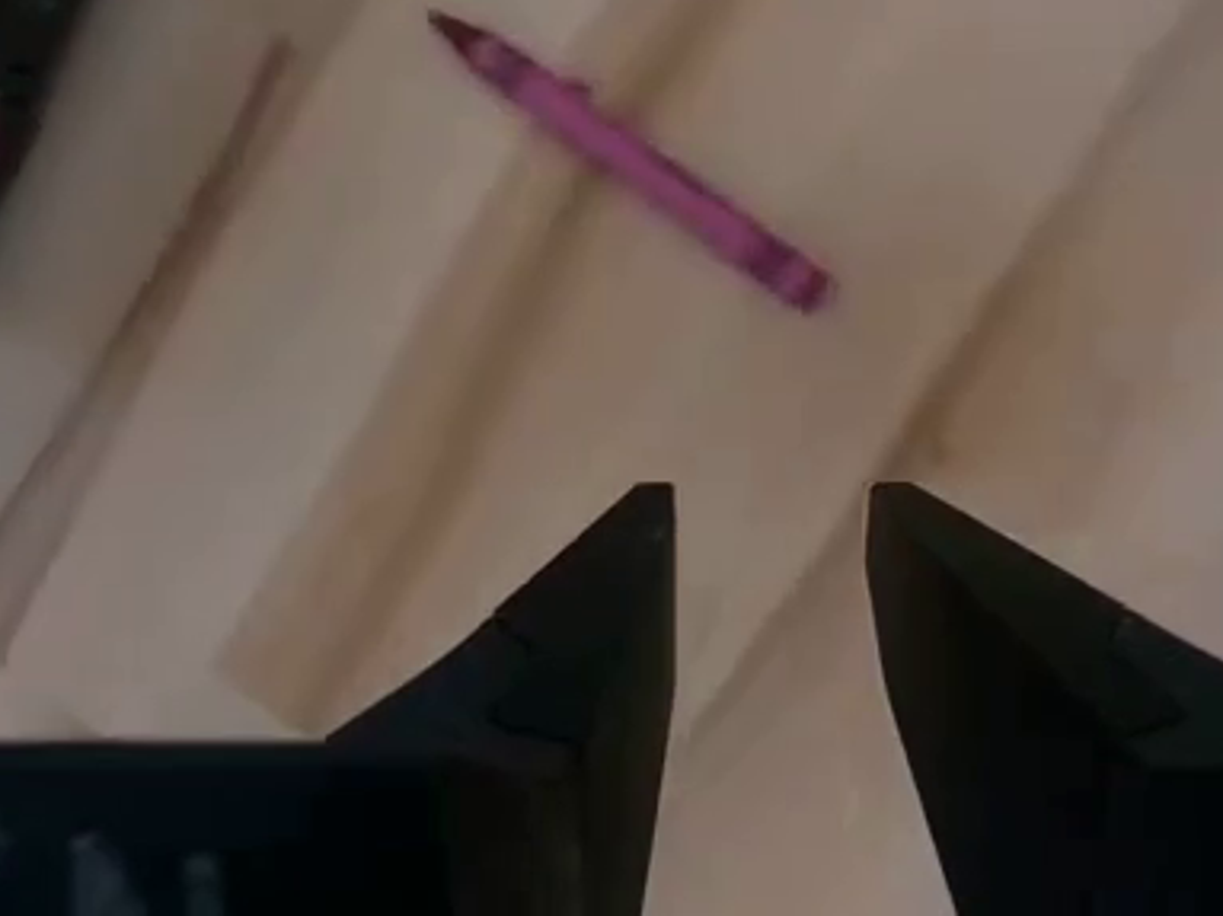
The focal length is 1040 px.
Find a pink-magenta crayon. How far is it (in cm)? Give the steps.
Pixel: (550, 100)
Edges: (433, 13), (825, 298)
Size in pixels = √((825 − 433)² + (298 − 13)²) = 485 px
Physical size ≈ 9.4 cm
Distance from the camera = focal length × physical size ÷ size in pixels = 1040 × 9.4 ÷ 485 = 20.2 cm
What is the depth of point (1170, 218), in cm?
19.2
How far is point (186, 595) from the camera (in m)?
0.224
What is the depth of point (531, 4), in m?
0.200
